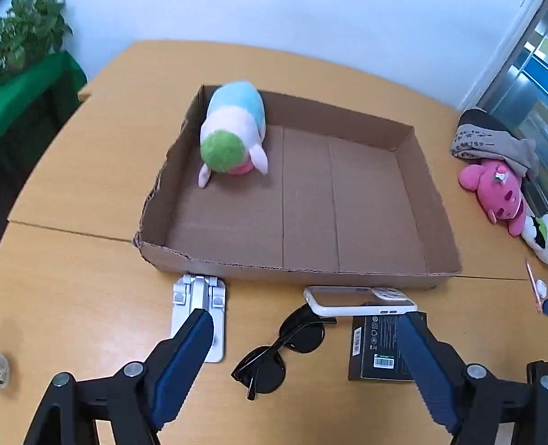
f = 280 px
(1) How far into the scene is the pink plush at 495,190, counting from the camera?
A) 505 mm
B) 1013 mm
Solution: A
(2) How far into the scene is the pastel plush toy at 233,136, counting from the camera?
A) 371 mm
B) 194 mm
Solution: A
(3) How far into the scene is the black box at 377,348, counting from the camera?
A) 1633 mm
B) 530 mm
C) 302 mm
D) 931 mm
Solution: C
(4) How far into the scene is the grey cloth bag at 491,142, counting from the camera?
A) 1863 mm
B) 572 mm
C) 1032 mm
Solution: B
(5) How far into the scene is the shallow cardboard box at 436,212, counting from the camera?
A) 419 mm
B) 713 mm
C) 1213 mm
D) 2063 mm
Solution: A
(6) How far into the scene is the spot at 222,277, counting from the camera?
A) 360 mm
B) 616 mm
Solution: A
